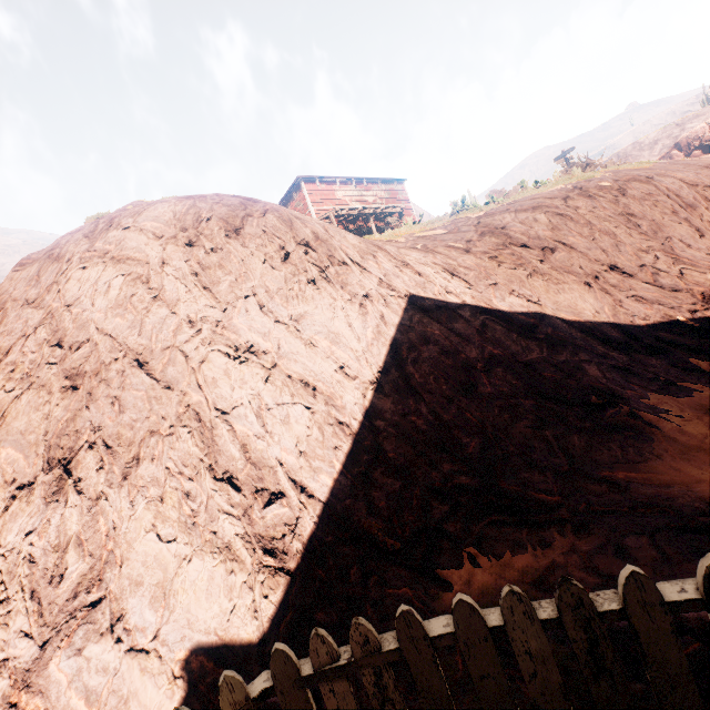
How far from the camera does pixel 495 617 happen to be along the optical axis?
1686mm

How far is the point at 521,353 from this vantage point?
5.50m

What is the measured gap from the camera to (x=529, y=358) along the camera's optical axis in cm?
543

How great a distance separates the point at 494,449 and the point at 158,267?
239 inches

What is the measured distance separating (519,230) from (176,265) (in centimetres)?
688

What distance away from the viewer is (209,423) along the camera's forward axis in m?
4.36

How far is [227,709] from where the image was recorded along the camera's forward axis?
66.3 inches

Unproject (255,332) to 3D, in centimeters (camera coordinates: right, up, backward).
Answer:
(-148, 34, -529)

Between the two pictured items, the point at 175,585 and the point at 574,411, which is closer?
the point at 175,585

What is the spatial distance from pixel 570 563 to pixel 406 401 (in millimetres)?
2381

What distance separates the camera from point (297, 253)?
628cm

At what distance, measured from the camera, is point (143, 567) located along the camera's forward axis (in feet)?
11.1

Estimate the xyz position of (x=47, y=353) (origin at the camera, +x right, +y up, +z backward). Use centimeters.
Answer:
(-476, 3, -549)

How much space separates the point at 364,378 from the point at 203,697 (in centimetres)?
347

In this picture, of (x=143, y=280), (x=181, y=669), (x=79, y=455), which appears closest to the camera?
(x=181, y=669)

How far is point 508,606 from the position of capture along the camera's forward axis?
1.59m

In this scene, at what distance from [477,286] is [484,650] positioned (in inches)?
226

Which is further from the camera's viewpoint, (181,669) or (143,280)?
(143,280)

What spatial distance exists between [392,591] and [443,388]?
255 cm

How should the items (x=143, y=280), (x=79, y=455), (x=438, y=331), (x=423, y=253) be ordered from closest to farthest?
(x=79, y=455) → (x=438, y=331) → (x=143, y=280) → (x=423, y=253)

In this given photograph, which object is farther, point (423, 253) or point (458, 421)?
point (423, 253)

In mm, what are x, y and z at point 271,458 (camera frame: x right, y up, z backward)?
(-961, -1190, -4074)

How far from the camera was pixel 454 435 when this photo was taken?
4324 mm
